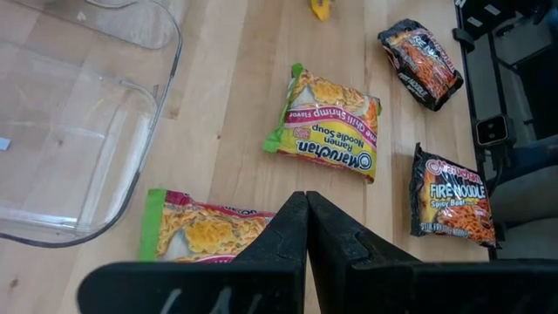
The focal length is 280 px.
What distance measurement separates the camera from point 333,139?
0.315 metres

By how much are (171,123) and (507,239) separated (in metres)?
0.534

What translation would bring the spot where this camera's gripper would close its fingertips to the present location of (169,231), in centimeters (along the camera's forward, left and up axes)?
(12.4, 10.3, -4.1)

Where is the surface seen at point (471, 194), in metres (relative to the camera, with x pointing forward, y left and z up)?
(0.390, -0.265, -0.049)

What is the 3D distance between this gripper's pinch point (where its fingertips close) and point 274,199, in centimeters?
19.8

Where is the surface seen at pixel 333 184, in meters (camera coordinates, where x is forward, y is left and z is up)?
(0.342, -0.063, -0.030)

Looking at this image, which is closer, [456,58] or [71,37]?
[71,37]

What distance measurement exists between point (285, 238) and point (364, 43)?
0.438m

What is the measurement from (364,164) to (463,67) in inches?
14.64

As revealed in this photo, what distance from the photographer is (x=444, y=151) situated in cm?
44.4

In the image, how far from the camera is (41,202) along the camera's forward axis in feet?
0.738

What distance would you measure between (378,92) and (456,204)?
18.8 cm

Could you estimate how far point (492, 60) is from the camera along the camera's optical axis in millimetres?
2478

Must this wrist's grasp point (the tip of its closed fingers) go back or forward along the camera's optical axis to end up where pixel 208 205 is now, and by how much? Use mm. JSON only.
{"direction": "forward", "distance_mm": 144}

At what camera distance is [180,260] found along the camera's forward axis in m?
0.225

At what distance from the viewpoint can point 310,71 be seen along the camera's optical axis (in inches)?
14.86

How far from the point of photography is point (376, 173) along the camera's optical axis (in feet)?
1.228

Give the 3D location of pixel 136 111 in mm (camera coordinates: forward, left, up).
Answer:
(274, 142, 47)

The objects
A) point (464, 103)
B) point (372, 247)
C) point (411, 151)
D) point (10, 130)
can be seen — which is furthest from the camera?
point (464, 103)

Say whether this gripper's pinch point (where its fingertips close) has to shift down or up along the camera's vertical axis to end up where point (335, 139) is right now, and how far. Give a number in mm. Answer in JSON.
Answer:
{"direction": "up", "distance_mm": 42}

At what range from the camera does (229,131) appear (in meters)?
0.307

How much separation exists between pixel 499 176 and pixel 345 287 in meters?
0.519

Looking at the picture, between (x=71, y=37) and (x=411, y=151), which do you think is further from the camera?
(x=411, y=151)

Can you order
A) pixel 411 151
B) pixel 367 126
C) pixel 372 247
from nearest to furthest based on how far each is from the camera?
pixel 372 247 → pixel 367 126 → pixel 411 151

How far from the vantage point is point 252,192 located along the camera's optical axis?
11.73 inches

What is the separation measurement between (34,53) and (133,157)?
0.127 m
